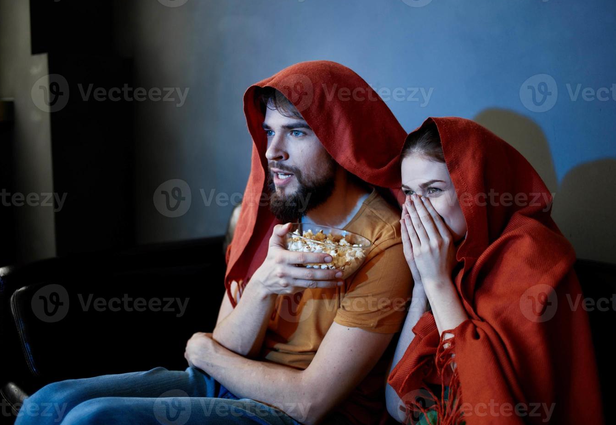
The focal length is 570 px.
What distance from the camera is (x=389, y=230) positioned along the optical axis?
138 cm

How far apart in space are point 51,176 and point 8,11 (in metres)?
0.93

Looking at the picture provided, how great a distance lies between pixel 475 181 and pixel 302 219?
0.53m

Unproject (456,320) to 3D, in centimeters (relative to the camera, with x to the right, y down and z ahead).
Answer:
(30, 22, 115)

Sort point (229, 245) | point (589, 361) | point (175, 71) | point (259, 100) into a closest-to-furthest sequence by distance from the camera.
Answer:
point (589, 361) → point (259, 100) → point (229, 245) → point (175, 71)

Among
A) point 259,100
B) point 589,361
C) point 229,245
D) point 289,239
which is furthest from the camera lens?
point 229,245

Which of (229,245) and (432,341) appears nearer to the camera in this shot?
(432,341)

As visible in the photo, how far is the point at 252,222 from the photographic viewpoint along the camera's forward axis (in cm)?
161

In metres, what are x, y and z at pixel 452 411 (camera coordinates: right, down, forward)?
(0.28, 0.39, 1.11)

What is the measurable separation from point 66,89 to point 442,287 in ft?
7.74

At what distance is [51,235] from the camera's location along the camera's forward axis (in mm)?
2956

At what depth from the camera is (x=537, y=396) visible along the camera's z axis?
1.07 metres

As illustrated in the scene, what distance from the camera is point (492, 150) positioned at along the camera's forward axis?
122 centimetres

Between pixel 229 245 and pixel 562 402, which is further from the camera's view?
pixel 229 245

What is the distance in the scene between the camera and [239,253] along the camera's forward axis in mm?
1621

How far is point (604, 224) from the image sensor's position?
1521mm

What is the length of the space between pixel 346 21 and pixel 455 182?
116 centimetres

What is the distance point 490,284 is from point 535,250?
115mm

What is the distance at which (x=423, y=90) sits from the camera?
191 centimetres

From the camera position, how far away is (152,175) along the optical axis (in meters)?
3.15

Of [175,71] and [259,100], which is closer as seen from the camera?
[259,100]

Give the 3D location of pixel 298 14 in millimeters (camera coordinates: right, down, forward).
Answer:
(-37, -798, 2302)

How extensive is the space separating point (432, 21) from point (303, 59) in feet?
2.04
